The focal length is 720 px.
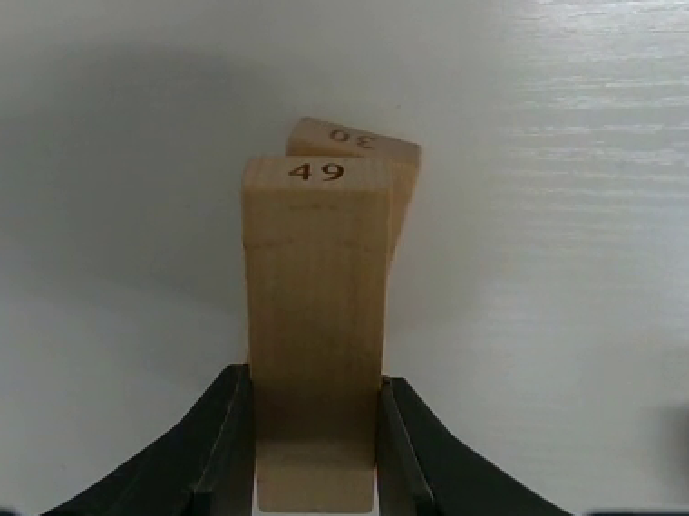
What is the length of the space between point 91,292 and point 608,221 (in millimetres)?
114

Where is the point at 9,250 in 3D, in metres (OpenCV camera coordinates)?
(-0.077, -0.002, 0.162)

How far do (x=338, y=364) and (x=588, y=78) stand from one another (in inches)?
2.76

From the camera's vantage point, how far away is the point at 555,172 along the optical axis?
14.1cm

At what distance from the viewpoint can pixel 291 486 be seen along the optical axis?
0.144 metres

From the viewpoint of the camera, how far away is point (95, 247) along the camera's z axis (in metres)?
0.159

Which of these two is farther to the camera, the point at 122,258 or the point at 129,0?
the point at 122,258

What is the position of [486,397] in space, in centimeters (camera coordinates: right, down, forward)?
(3.3, 3.2, 16.5)

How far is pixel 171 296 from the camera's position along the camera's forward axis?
16.2 centimetres

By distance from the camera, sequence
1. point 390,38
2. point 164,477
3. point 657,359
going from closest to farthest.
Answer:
point 164,477 → point 390,38 → point 657,359

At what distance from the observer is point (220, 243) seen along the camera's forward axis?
0.510 feet

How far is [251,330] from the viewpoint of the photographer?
0.417 ft

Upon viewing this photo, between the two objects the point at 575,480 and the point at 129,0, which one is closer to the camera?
the point at 129,0

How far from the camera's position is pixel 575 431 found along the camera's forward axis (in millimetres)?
167

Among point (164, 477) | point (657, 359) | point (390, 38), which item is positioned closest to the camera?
point (164, 477)

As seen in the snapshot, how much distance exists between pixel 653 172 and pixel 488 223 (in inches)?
1.29

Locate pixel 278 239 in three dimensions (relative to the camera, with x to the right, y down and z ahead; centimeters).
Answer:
(-1.1, -0.3, 12.0)

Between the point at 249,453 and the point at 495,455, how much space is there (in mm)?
78

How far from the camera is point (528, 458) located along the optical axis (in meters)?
0.171

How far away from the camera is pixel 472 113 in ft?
0.453

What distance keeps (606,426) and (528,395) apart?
2.0 cm

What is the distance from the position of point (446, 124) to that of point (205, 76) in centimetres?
4.8

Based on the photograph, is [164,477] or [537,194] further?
[537,194]
